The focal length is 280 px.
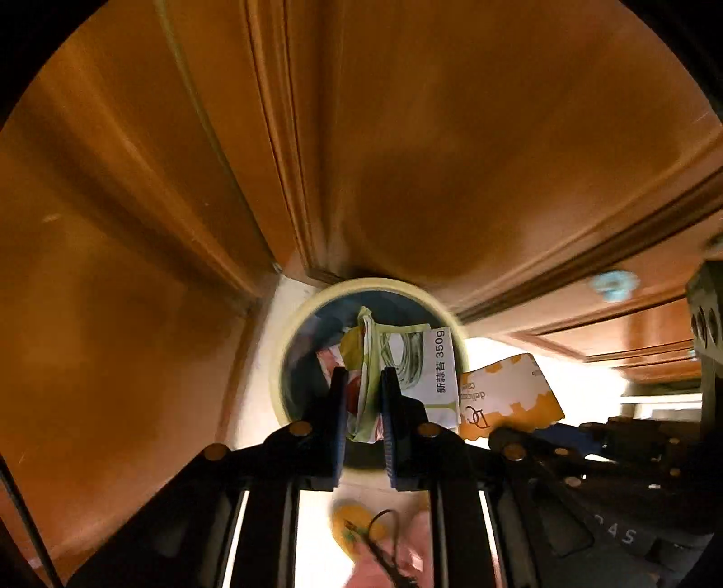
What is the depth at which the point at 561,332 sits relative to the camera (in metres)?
0.370

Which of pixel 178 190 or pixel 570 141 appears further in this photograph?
pixel 178 190

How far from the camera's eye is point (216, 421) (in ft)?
1.148

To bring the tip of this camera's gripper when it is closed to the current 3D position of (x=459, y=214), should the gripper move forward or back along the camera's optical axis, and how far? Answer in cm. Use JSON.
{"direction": "forward", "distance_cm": 5.8}

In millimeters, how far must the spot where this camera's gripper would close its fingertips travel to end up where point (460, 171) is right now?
133

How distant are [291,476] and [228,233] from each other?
25.9 cm

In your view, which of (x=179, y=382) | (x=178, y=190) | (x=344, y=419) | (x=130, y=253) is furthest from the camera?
(x=179, y=382)

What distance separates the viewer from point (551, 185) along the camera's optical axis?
12.2cm

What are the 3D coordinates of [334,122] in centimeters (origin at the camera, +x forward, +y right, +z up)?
(14.0, -1.5, 11.0)

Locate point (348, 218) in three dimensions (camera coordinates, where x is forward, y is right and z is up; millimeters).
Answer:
(249, -10, 81)

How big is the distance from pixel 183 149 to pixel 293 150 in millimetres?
80

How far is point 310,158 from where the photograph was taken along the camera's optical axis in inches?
7.03

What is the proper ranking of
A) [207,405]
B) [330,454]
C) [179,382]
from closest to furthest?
[330,454]
[179,382]
[207,405]

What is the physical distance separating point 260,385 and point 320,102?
0.467 metres

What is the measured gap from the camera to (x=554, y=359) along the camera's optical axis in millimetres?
531

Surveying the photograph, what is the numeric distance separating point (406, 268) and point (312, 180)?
0.499ft

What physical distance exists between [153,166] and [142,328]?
0.386 feet

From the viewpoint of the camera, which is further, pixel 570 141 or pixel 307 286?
pixel 307 286

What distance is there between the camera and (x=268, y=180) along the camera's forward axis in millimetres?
213

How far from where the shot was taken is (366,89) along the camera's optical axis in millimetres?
111

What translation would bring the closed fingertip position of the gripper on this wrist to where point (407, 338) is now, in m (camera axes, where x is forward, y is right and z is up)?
(0.033, 0.029, 0.016)

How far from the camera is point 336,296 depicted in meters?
0.299

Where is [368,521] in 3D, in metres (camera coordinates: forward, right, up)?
(0.438, 0.017, -0.430)

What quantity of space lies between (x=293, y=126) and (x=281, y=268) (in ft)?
1.114

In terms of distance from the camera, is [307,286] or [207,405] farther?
[307,286]

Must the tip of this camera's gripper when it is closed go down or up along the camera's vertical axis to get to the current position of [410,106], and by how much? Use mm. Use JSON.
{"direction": "up", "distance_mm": 137}

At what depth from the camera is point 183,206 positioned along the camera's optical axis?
0.563ft
